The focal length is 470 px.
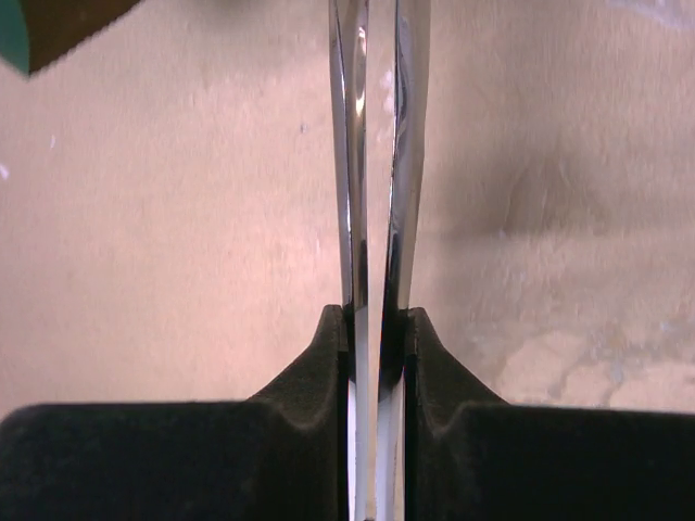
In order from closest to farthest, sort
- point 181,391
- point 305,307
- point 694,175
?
point 694,175
point 305,307
point 181,391

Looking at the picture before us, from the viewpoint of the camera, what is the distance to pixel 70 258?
0.793 ft

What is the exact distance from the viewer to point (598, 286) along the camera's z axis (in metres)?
0.16

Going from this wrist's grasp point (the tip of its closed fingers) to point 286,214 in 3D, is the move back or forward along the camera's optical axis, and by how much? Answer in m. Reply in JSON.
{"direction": "forward", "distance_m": 0.041}

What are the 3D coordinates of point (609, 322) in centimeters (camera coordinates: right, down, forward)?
(9.9, 2.3, 16.8)

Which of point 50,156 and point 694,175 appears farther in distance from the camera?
point 50,156

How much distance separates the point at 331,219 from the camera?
184 mm

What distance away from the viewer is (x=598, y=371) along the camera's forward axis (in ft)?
0.59

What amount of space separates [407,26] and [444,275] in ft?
0.29

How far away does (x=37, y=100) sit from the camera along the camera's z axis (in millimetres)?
201

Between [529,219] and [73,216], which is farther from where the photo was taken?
[73,216]

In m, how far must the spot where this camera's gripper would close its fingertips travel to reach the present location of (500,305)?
0.06

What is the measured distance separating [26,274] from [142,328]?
0.07 metres

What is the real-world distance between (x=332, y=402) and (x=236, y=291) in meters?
0.15

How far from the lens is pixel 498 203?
0.526 ft

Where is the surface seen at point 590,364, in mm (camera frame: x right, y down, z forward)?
(97, 41, 178)

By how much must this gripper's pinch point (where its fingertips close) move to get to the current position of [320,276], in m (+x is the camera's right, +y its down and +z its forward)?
(-0.021, -0.011, 0.050)

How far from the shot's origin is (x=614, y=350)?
17.2cm

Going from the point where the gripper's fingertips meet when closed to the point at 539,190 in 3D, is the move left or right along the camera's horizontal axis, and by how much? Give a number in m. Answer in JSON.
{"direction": "right", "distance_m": 0.054}

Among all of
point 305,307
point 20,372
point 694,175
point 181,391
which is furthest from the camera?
point 20,372

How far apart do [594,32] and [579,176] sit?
0.04 meters

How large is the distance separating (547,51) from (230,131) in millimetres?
113

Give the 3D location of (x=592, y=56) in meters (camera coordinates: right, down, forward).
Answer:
(0.071, -0.060, 0.131)

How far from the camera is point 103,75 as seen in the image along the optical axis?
0.19m

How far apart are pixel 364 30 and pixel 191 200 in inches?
3.95

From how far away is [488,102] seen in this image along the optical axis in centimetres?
14.6

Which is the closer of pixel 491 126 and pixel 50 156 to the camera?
pixel 491 126
